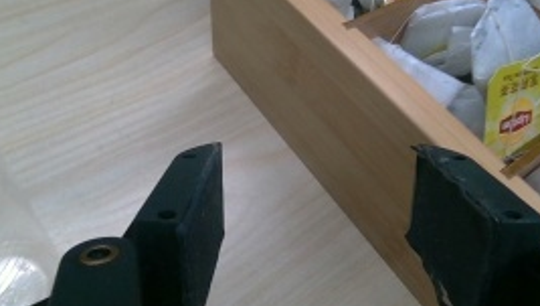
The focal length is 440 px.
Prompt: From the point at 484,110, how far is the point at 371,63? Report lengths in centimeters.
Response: They're about 4.0 centimeters apart.

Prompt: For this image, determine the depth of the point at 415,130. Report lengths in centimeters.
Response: Depth: 13.1 centimeters.

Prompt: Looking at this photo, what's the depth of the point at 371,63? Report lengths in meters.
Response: It's about 0.142 meters away.

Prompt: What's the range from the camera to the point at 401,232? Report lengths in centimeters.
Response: Estimated at 16.2 centimeters.

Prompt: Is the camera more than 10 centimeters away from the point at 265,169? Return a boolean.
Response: True

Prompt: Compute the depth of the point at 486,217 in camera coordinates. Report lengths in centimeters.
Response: Estimated at 7.3 centimeters.

